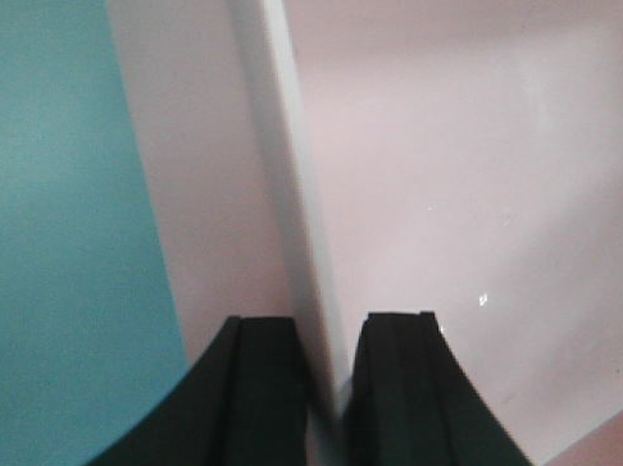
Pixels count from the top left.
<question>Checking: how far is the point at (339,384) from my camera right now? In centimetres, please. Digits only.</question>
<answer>9.6</answer>
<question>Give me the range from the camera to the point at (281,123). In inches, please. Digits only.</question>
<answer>3.7</answer>
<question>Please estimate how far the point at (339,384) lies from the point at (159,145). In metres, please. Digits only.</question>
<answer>0.099</answer>
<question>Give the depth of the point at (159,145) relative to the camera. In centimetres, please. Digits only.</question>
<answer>17.1</answer>
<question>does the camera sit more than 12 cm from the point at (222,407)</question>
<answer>no</answer>
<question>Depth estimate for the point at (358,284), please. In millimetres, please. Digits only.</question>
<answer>226</answer>
